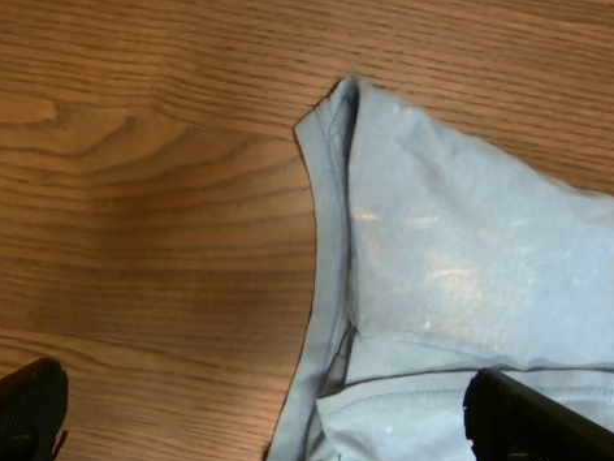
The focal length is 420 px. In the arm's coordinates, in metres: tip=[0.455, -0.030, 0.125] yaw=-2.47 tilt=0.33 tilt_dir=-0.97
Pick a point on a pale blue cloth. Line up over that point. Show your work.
Pale blue cloth: pixel (494, 267)
Going straight down, the gripper lands at: (262, 266)
Gap right in the image ~ 0.119 m
Gap up in the image ~ 0.001 m
Image right, in the arm's axes = (cos(yaw), sin(yaw)) = (cos(-2.47), sin(-2.47)) = (-0.783, -0.622)
Image up, in the arm's axes = (-sin(yaw), cos(yaw)) = (0.622, -0.783)
Move = gap right * image right + gap up * image up = 0.119 * (-0.783, -0.622) + 0.001 * (0.622, -0.783) = (-0.093, -0.075) m
Goal = tip + move = (0.455, -0.030) + (-0.093, -0.075) = (0.362, -0.105) m
Distance to move = sqrt((-0.093)**2 + (-0.075)**2) = 0.119 m
Lined up already (within 0.02 m)? 0.119 >= 0.02, so no
